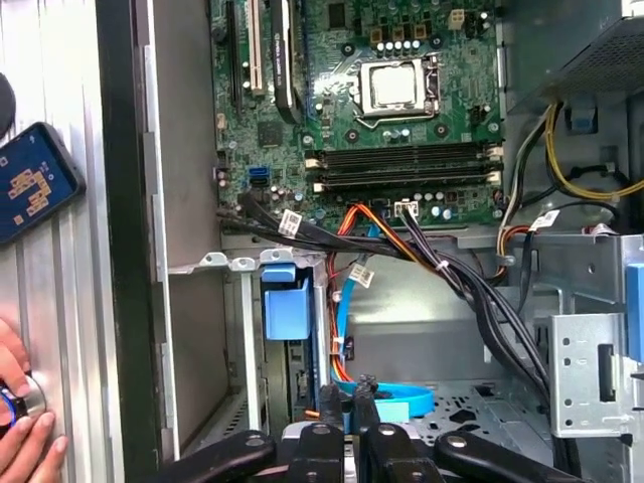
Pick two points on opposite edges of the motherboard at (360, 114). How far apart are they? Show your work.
Actual size ≈ 24.5 cm
Opposite edges: (216, 114), (500, 114)
Apparent size = 500 - 216 = 284 px
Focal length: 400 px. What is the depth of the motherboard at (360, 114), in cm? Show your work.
Depth = focal length * actual size / apparent size = 400 * 24.5 / 284 = 34.5 cm
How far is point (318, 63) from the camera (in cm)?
34.7
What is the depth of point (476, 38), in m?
0.34
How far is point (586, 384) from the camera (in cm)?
19.3
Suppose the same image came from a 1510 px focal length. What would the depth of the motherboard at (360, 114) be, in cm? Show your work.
Depth = focal length * actual size / apparent size = 1510 * 24.5 / 284 = 130.3 cm
